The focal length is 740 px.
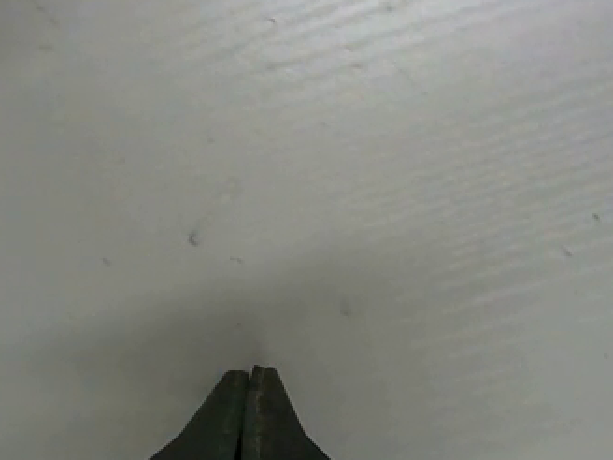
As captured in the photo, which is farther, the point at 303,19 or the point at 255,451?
the point at 303,19

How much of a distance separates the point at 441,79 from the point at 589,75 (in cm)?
2.8

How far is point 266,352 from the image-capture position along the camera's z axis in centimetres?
15.0

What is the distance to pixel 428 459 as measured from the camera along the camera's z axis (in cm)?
15.1

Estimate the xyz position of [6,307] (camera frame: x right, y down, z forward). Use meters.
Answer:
(-0.062, 0.016, 0.149)

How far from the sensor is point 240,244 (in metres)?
0.15

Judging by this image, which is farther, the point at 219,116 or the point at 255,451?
the point at 219,116

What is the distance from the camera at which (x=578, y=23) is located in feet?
0.47

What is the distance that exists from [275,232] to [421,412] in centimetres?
4.7

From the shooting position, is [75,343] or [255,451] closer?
[255,451]

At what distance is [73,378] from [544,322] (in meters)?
0.10

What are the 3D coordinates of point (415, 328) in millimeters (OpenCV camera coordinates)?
(22, 20, 149)

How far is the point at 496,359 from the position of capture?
5.89 inches

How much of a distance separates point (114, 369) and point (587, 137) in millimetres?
105

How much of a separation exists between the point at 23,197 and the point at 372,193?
0.229ft

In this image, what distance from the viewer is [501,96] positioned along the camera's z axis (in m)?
0.14

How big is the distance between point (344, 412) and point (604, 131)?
2.95 inches

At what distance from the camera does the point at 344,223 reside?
0.15 metres

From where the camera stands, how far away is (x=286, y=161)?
14.6 cm

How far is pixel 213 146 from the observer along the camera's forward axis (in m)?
0.15

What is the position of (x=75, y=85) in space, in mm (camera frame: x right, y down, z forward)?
(-45, -28, 145)
